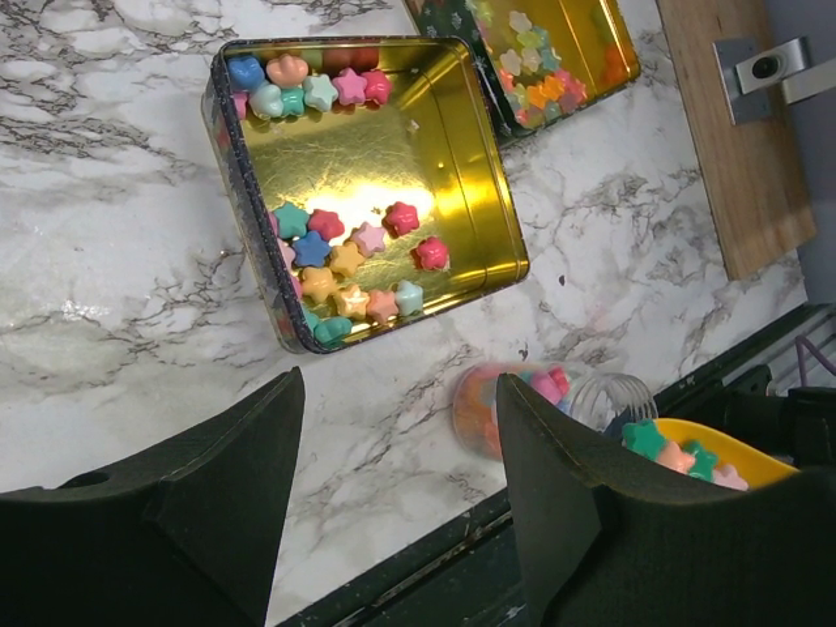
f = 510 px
Does the jar appear on the left or right relative to the tool tip? -> right
Please say whether the yellow scoop lies to the right of the robot's hand. Answer yes or no. -> Yes.
Euclidean distance, fingertips → the gold tin at column 422, row 150? Measure in centimetres. Leave out the unit. -> 26.8
How far does the arm still need to advance before the fingertips are even with the jar? Measure in centimetres. Leave out the unit. -> 15.9
How far in front of the end effector tip, along its axis, is the yellow scoop? Measure in centimetres. Leave out the unit. -> 4.0
